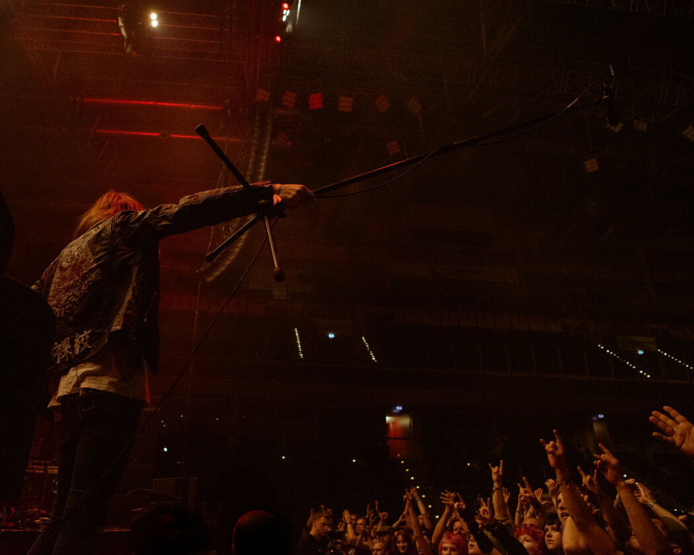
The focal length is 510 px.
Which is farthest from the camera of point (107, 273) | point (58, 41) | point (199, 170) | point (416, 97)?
point (199, 170)

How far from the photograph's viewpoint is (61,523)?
45.2 inches

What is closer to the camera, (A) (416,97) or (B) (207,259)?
(B) (207,259)

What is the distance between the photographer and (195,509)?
326cm

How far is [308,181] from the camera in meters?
9.04

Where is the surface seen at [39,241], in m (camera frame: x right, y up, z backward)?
(-6.03, 0.71, -10.07)

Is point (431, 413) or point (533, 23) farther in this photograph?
point (431, 413)

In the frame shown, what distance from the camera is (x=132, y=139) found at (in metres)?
7.94

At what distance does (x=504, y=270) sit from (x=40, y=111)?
10084 mm

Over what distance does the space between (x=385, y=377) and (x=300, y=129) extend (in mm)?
7053

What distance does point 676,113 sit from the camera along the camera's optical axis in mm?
6859

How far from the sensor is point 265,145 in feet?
21.3

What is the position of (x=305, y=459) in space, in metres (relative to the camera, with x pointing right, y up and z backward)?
(-0.90, -3.90, -10.96)

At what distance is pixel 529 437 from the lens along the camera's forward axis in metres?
12.8

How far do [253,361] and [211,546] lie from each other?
7643 mm

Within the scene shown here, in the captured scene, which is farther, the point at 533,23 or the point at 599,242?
the point at 599,242

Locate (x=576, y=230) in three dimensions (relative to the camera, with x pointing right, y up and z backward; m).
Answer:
(4.75, 0.98, -10.62)

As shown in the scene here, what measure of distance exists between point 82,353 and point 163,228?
38cm

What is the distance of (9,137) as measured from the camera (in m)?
7.41

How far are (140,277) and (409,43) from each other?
19.1ft

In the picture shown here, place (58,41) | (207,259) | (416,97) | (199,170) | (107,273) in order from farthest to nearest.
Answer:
(199,170) → (416,97) → (58,41) → (207,259) → (107,273)

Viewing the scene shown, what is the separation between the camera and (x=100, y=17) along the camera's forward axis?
555 centimetres

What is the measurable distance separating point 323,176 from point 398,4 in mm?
3598
